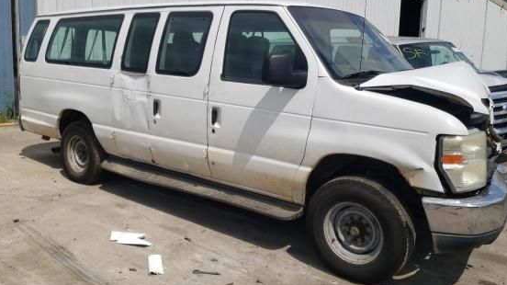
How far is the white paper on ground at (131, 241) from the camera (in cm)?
435.5
